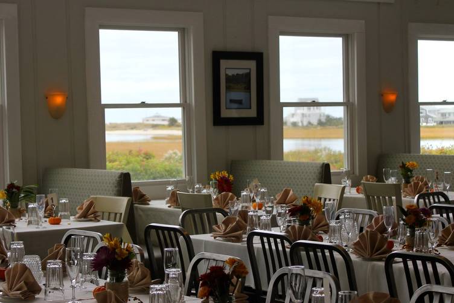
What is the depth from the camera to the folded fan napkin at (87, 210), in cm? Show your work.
Edge pixels: (74, 216), (100, 216)
True size across the line of sight ≈ 21.1 cm
Apparent size = 100 - 74 = 26 px
Focal length ≈ 790 px
Depth = focal length × true size / apparent size = 790 × 21.1 / 26 = 641.1 cm
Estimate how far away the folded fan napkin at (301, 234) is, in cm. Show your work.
Edge pixels: (285, 233), (317, 232)
True size across the line of sight ≈ 19.2 cm
Apparent size = √((317 - 285)² + (233 - 232)²) = 32 px
Depth = focal length × true size / apparent size = 790 × 19.2 / 32 = 474.0 cm
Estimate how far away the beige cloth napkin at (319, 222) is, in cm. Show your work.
Edge pixels: (322, 212), (322, 232)
True size across the line of sight ≈ 13.7 cm
Apparent size = 232 - 212 = 20 px
Depth = focal length × true size / apparent size = 790 × 13.7 / 20 = 541.1 cm
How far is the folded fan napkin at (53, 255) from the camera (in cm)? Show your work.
Edge pixels: (63, 244), (63, 271)
True size across the line of sight ≈ 13.6 cm
Apparent size = 271 - 244 = 27 px
Depth = focal length × true size / apparent size = 790 × 13.6 / 27 = 397.9 cm
